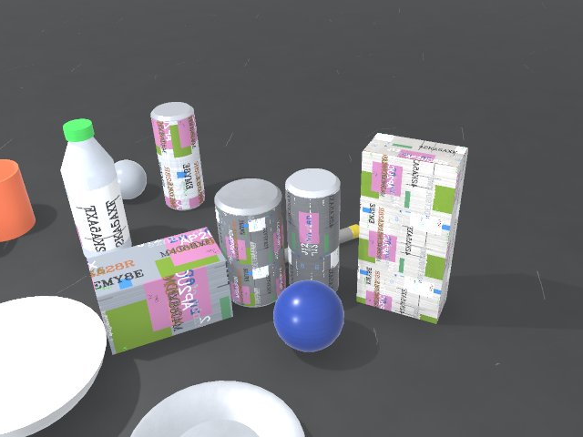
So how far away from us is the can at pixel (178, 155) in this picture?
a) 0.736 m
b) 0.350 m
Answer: a)
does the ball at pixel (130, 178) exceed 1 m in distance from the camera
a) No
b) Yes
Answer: a)
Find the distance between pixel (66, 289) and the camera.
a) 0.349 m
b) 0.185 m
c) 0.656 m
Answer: c)
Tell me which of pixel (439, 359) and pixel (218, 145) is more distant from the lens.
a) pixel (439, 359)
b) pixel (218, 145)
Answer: b)
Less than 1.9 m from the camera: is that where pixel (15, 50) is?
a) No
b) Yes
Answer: b)
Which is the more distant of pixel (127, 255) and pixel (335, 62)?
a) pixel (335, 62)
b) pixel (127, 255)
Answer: a)
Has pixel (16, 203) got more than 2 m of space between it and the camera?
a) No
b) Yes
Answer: a)
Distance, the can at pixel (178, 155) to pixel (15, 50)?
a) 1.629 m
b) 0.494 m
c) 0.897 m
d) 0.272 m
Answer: c)
